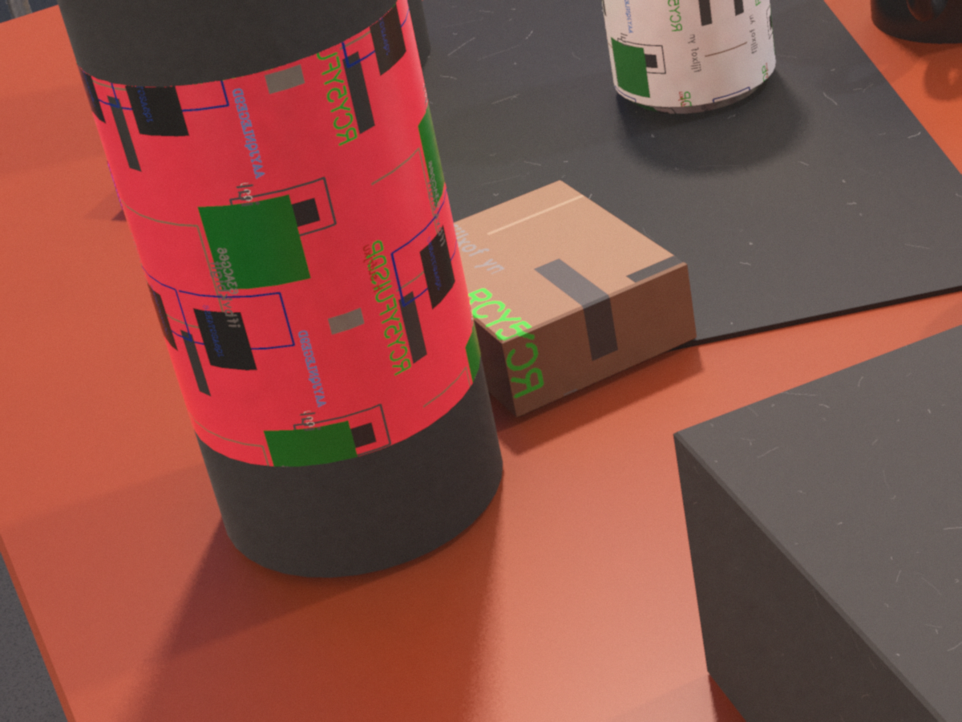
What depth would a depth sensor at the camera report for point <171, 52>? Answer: 42.3 cm
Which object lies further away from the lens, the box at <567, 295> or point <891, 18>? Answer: point <891, 18>
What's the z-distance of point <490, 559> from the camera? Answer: 50.5 cm
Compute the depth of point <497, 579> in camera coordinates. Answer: 49.7 cm
